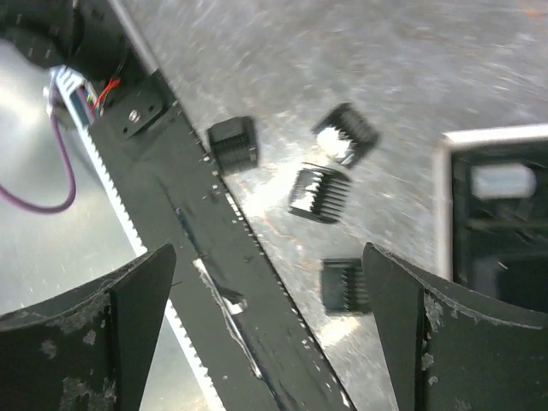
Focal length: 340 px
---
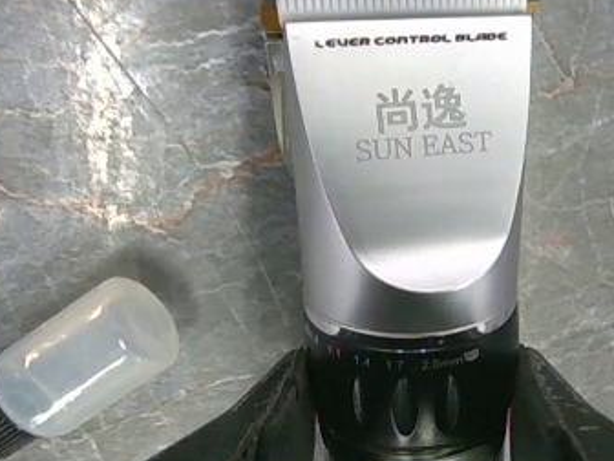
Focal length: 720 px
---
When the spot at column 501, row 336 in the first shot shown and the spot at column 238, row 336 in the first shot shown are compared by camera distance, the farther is the spot at column 238, row 336 in the first shot shown.
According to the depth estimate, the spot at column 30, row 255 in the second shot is 15cm from the camera.
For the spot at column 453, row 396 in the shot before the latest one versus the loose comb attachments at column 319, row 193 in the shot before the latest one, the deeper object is the loose comb attachments at column 319, row 193 in the shot before the latest one.
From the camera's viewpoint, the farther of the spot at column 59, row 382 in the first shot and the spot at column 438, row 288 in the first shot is the spot at column 438, row 288 in the first shot.
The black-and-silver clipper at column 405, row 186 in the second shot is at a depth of 11cm.
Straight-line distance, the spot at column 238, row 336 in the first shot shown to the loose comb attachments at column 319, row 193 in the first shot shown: 16cm.
